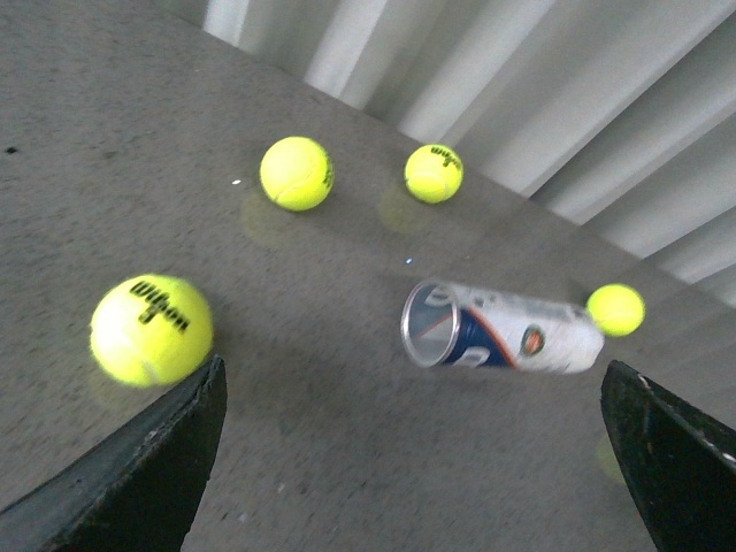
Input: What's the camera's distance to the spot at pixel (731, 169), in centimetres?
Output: approximately 65.7 cm
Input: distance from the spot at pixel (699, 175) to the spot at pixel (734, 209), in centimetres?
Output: approximately 11.6 cm
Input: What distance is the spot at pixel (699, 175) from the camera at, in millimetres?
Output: approximately 674 mm
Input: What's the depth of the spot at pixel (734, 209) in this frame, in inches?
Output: approximately 28.6 in
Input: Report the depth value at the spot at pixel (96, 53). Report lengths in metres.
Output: approximately 0.424 m
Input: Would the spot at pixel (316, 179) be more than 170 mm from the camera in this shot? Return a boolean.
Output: true
